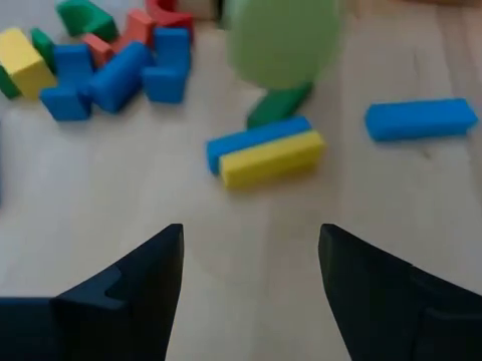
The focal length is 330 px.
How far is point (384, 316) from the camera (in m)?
0.07
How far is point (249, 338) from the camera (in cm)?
18.6
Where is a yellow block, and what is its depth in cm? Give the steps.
Position in the image: (22, 61)
Edge pixels: (7, 71), (36, 52)
Size in pixels = √((36 − 7)² + (71 − 52)²) = 35 px
Real size ≈ 2.9 cm
Distance = focal length × real size ÷ size in pixels = 330 × 2.9 ÷ 35 = 27.3 cm
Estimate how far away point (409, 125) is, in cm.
24.2
